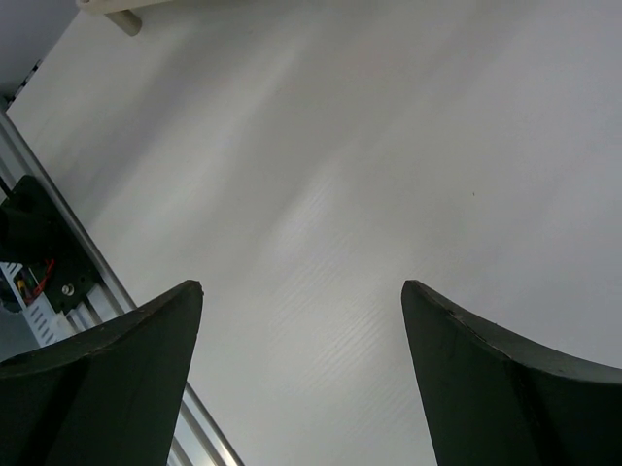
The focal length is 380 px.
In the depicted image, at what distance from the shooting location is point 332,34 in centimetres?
37.7

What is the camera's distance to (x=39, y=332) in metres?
0.453

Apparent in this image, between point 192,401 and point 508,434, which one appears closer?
point 508,434

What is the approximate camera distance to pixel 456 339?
3.81 inches

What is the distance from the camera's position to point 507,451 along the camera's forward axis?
73 mm

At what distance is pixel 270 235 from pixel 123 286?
0.615ft

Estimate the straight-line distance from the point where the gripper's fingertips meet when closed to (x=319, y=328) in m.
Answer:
0.197

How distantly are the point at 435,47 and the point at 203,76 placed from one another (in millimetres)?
250

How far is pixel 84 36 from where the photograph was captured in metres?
0.515

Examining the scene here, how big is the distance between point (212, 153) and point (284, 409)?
26.5 cm

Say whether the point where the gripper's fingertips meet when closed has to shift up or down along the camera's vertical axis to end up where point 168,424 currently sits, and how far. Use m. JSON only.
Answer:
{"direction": "down", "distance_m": 0.037}

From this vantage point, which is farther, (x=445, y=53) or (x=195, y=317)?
(x=445, y=53)

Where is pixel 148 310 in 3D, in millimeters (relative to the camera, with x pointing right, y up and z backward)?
(-46, -21, -107)

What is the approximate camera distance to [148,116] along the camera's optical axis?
0.449m

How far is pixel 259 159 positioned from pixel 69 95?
319mm

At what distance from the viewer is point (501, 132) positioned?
1.010 feet

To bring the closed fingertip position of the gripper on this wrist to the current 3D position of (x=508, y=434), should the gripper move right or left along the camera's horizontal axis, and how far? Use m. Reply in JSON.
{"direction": "right", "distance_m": 0.042}

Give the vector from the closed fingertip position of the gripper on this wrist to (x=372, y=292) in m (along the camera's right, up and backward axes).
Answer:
(0.056, -0.028, -0.176)

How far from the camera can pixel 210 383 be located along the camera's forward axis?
36.6 cm

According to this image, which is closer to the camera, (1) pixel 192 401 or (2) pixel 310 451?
(2) pixel 310 451

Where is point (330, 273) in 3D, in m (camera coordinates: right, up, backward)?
(0.018, -0.033, -0.340)

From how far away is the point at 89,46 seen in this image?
50.8cm

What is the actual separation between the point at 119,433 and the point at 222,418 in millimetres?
304

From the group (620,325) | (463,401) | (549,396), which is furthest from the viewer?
(620,325)

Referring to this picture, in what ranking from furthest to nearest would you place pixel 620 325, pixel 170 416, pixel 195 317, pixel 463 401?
1. pixel 620 325
2. pixel 195 317
3. pixel 170 416
4. pixel 463 401

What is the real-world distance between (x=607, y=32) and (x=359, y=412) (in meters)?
0.359

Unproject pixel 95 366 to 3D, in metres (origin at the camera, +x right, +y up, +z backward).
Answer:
(-0.042, -0.026, -0.074)
